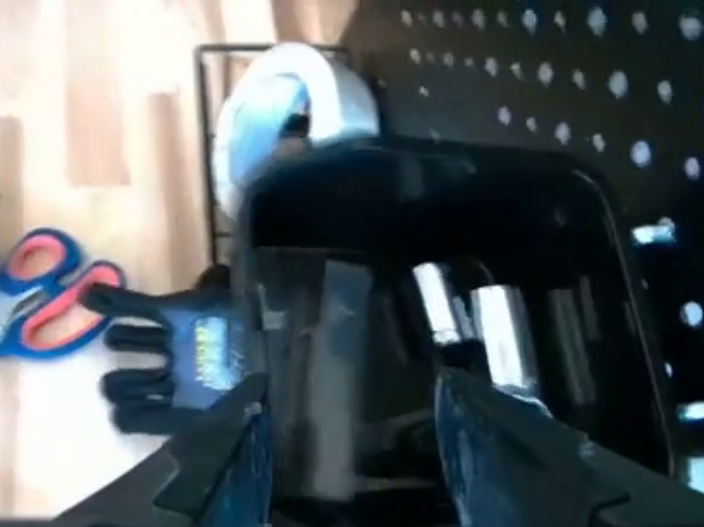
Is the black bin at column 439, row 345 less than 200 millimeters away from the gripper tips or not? Yes
